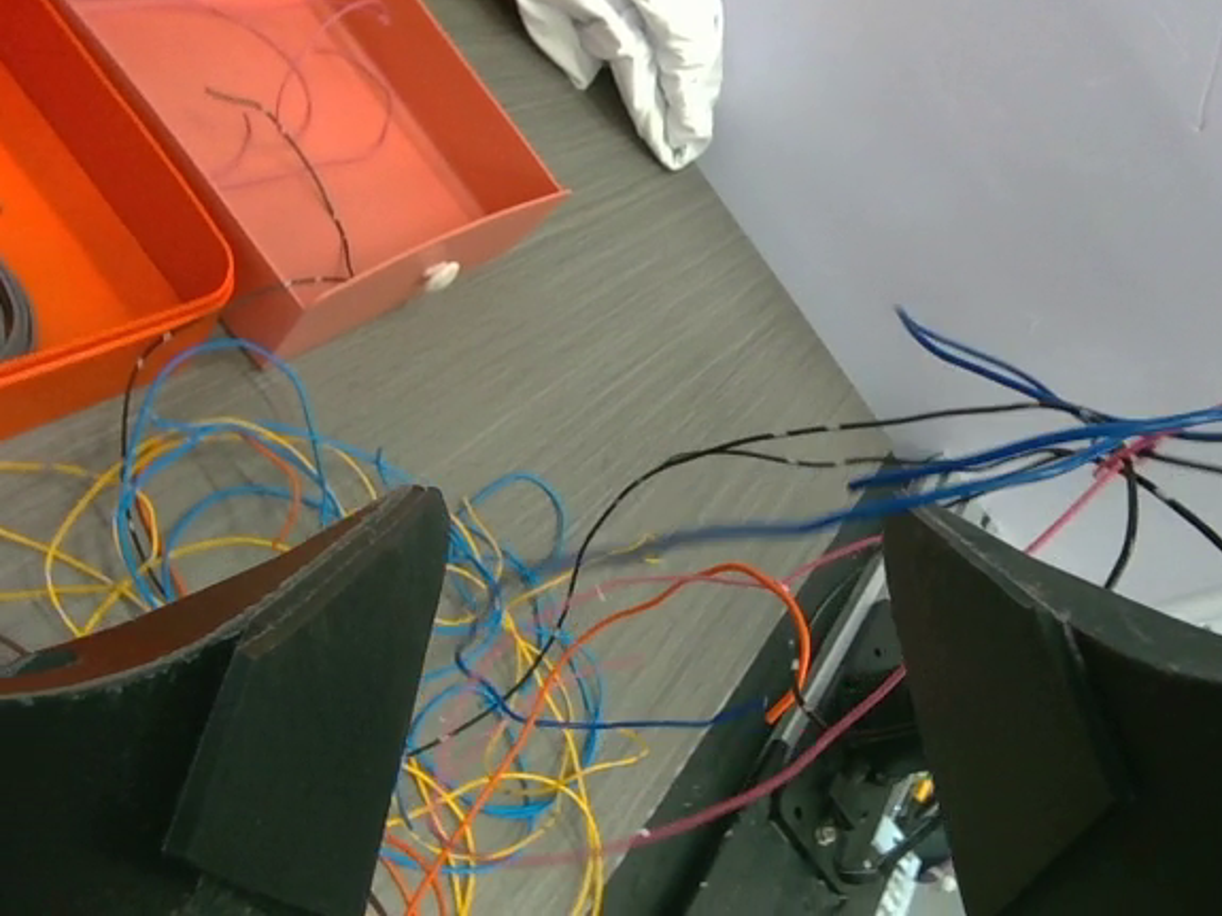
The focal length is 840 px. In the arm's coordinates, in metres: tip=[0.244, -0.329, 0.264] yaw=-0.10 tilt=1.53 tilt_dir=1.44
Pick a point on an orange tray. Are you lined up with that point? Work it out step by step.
Orange tray: pixel (115, 251)
Going straight down, the gripper lands at: (240, 776)
Gap right in the picture ≈ -0.112 m
Gap up in the picture ≈ 0.191 m
Picture right, in the arm's axes = (cos(yaw), sin(yaw)) = (cos(-0.10), sin(-0.10)) = (0.995, -0.100)
Picture up, in the arm's axes = (-sin(yaw), cos(yaw)) = (0.100, 0.995)
Move = gap right * picture right + gap up * picture up = -0.112 * (0.995, -0.100) + 0.191 * (0.100, 0.995) = (-0.092, 0.201) m
Target = tip + move = (0.244, -0.329) + (-0.092, 0.201) = (0.152, -0.128) m
Distance to move = sqrt((-0.092)^2 + 0.201^2) = 0.221 m
Lined up (within 0.02 m)? 0.221 >= 0.02, so no
